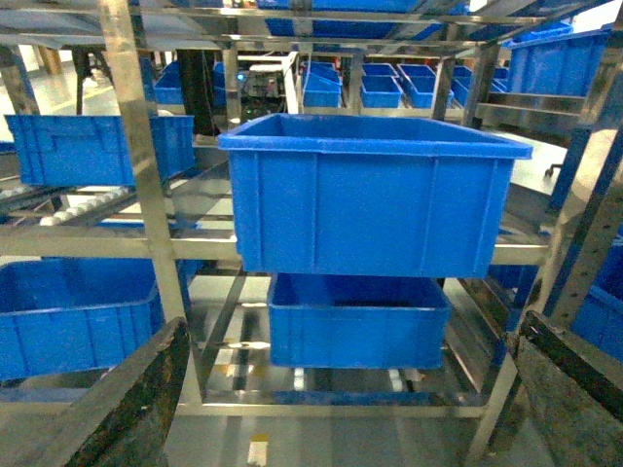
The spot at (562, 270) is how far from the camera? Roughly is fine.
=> It's roughly 74 centimetres from the lens.
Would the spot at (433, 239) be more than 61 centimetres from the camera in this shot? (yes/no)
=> no
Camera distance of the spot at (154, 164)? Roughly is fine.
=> Looks like 56 centimetres.
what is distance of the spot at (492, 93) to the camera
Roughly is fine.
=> Somewhere near 114 centimetres.
